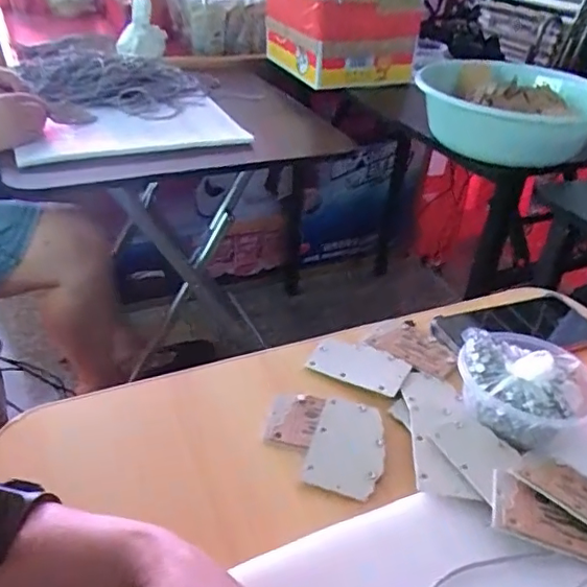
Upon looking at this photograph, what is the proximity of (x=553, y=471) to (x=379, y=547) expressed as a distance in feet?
0.489

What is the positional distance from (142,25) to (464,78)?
0.974m

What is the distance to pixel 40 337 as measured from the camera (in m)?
1.066

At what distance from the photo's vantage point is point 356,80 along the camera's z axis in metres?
1.241

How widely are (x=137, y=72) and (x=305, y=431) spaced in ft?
3.054

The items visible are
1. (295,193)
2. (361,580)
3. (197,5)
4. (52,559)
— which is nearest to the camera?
(52,559)

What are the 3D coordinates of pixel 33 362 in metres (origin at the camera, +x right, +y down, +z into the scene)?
(-0.483, 0.129, 1.083)

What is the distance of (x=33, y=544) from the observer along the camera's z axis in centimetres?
30.5

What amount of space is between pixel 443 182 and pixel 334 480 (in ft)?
5.175

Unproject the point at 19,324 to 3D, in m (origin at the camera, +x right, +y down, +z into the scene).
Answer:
(-0.491, 0.055, 1.043)

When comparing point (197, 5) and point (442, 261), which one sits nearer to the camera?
point (197, 5)

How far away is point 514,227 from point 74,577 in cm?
94.9

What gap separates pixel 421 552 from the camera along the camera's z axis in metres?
0.371

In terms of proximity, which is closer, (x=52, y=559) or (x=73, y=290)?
(x=52, y=559)

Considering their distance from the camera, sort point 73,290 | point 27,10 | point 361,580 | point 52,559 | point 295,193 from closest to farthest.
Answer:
point 52,559 < point 361,580 < point 73,290 < point 295,193 < point 27,10

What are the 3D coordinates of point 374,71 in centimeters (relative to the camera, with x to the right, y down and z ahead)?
(17.0, -46.7, 122.7)

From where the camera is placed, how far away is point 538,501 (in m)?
0.402

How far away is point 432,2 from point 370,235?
2.361 feet

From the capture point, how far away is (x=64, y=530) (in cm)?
31.3

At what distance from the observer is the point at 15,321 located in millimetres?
1038

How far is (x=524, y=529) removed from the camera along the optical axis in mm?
385

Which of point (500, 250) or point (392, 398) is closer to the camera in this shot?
point (392, 398)

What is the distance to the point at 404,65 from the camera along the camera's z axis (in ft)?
4.064
